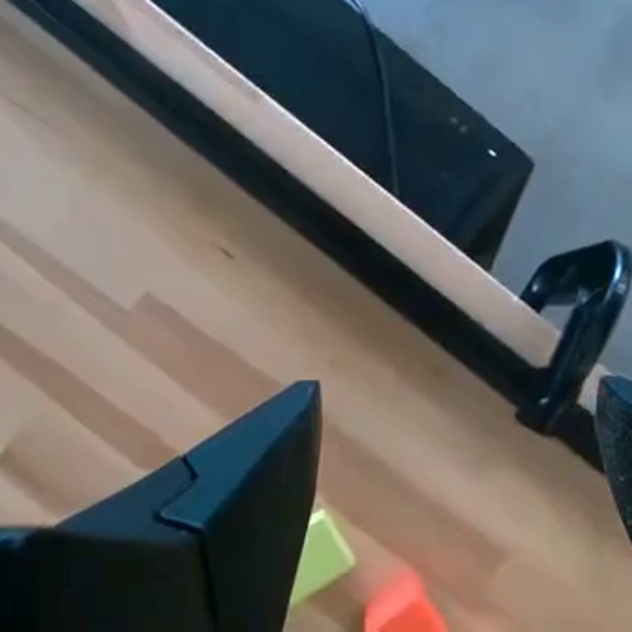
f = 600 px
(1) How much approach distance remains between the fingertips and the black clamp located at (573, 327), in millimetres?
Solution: 167
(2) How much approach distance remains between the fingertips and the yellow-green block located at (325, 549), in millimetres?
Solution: 133
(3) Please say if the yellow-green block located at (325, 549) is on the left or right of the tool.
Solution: left
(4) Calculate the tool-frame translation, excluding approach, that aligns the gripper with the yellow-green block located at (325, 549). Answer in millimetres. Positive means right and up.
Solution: -50, -159
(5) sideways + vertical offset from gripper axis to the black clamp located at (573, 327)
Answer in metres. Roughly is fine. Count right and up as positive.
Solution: 0.07, -0.06
